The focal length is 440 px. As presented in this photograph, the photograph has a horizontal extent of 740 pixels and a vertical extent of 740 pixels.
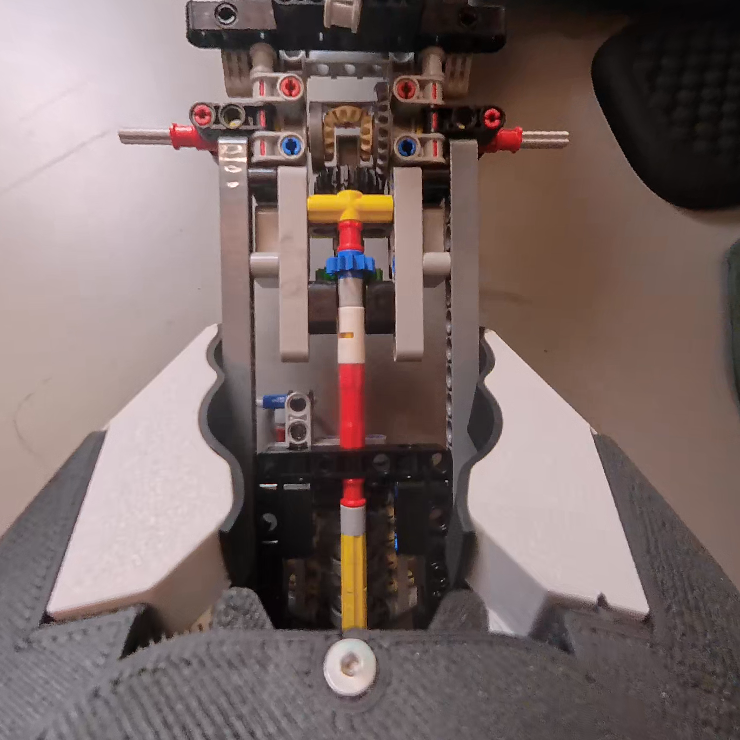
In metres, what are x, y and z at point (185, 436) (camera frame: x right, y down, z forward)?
(-0.038, 0.014, 0.087)

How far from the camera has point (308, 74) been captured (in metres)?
0.12

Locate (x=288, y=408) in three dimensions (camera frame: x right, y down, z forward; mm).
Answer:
(-24, 12, 126)

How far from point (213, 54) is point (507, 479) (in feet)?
0.76

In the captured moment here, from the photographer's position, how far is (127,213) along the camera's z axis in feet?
0.57

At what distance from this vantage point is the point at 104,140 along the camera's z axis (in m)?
0.18

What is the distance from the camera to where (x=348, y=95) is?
0.718 ft

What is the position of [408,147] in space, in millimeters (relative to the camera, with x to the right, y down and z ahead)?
(10, -61, 120)

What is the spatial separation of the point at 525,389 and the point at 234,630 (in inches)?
3.08

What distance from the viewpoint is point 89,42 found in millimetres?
187

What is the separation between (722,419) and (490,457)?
0.743ft

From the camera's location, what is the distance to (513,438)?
0.295 feet

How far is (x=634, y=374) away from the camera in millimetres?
230

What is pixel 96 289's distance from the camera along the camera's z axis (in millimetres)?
165

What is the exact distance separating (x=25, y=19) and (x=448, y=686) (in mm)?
277

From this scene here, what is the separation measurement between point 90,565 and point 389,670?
4.6 centimetres

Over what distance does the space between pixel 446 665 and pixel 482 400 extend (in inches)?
2.44

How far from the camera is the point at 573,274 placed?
23.5 centimetres
